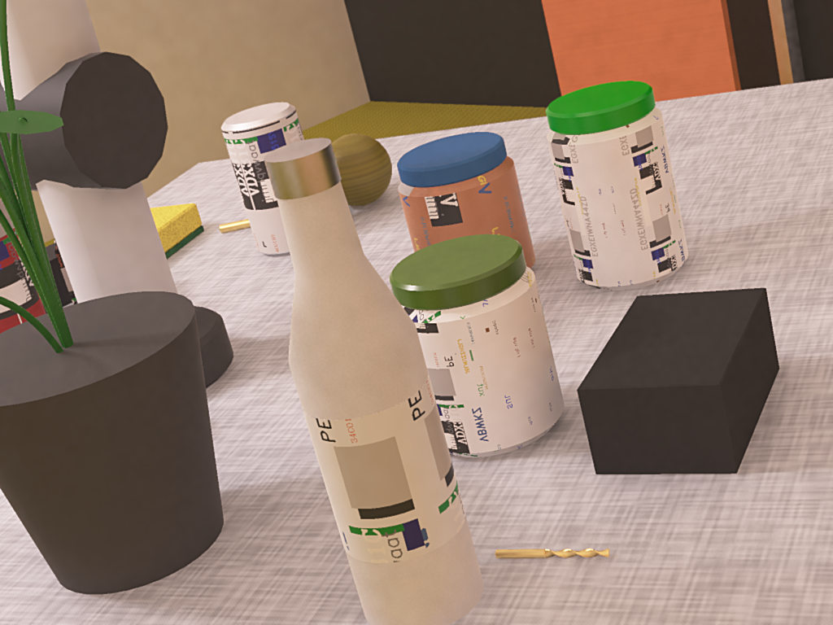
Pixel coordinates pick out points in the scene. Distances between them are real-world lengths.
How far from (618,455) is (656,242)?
10.27 inches

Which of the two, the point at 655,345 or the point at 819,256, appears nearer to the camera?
the point at 655,345

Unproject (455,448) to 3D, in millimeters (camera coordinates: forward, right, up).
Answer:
(825, 22, -78)

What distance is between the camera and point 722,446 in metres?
0.737

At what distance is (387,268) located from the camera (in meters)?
1.168

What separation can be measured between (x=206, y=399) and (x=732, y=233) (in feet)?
1.454

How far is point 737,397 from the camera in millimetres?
750

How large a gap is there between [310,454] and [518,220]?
0.270 m

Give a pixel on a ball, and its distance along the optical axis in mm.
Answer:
(362,168), 1310 mm

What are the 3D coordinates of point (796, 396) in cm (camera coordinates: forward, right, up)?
(80.2, 21.1, -4.7)

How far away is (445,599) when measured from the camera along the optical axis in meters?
0.675

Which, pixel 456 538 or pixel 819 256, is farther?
pixel 819 256

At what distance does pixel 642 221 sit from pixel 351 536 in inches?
15.58

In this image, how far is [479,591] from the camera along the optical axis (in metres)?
0.693

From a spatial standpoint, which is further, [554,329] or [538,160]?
[538,160]

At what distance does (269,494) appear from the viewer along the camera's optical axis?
0.849 meters

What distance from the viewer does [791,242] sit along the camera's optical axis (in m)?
1.012

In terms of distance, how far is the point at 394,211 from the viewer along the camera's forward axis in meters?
1.309
